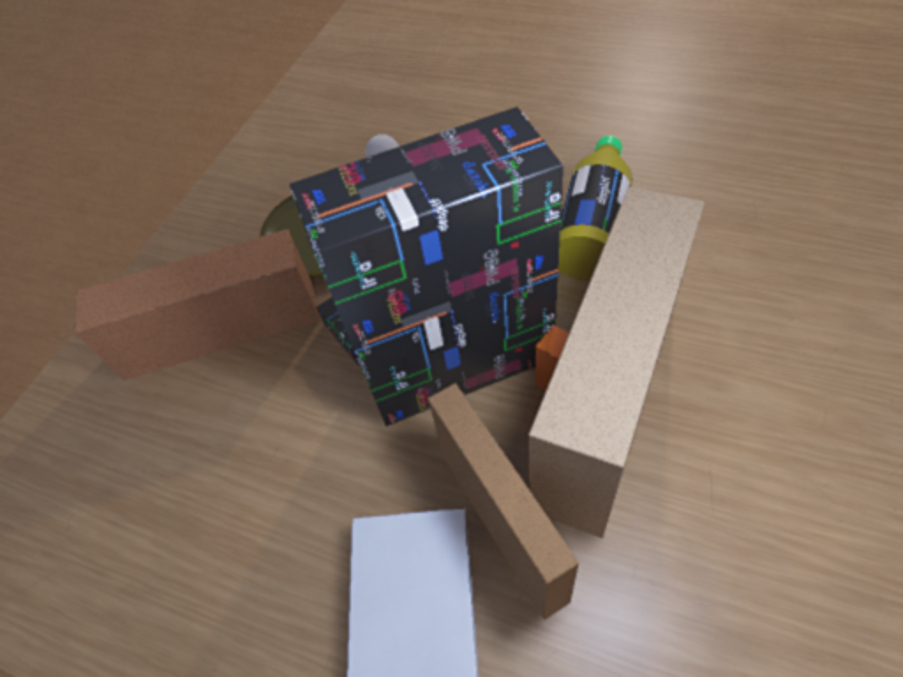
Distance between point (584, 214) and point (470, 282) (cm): 21.2
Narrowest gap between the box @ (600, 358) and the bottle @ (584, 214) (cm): 1.1
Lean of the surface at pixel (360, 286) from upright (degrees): 0
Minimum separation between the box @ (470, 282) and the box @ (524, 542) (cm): 4.9
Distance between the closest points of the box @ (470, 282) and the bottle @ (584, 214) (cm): 5.1
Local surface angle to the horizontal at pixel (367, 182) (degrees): 0
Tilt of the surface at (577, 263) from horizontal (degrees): 90
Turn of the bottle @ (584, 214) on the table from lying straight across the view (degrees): 74
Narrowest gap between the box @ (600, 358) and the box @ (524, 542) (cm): 1.4
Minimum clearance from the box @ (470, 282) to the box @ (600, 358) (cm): 2.9
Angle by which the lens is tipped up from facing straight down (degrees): 35
